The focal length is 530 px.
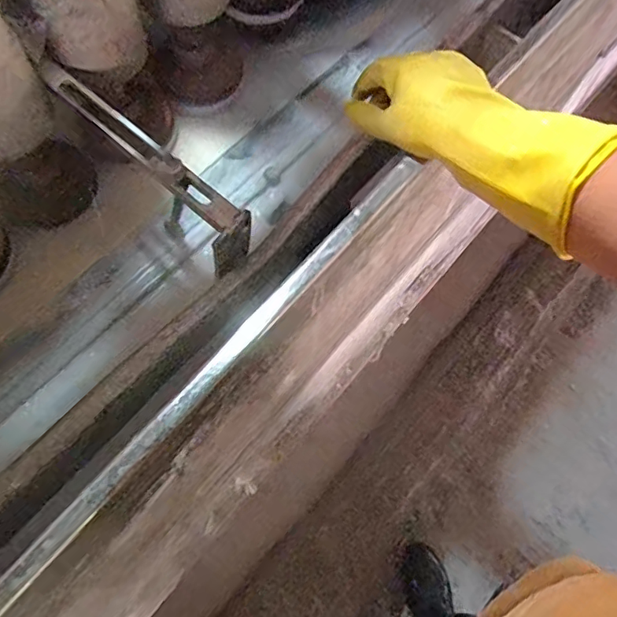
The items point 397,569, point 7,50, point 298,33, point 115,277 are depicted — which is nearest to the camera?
point 7,50

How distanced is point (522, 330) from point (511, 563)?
0.530 m

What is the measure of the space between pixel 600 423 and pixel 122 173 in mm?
1206

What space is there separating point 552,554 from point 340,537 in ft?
1.584

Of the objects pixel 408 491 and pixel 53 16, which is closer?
pixel 53 16

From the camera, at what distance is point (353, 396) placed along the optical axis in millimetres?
1242

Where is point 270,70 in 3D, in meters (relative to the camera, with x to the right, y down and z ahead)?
(-0.055, -0.343, 0.761)

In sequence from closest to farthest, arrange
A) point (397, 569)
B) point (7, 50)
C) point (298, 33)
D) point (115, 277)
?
point (7, 50), point (115, 277), point (298, 33), point (397, 569)

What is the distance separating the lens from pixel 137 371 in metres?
0.475

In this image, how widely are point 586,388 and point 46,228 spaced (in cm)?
122.3

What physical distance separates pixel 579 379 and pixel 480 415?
267 mm

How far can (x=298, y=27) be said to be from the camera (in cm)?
75.9

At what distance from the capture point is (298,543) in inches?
44.14

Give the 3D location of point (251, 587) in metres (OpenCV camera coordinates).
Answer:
(-0.114, 0.555, 1.050)

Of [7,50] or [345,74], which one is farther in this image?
[345,74]

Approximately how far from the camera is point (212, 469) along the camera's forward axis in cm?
54.1

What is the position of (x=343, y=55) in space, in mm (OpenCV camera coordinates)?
(53, -383, 798)

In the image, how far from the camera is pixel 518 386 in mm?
1285

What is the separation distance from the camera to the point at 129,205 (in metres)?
0.657

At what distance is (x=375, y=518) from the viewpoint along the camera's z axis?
1183 mm

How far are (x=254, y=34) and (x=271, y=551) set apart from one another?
3.134ft

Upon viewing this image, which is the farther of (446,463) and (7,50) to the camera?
(446,463)

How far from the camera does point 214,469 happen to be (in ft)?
1.797
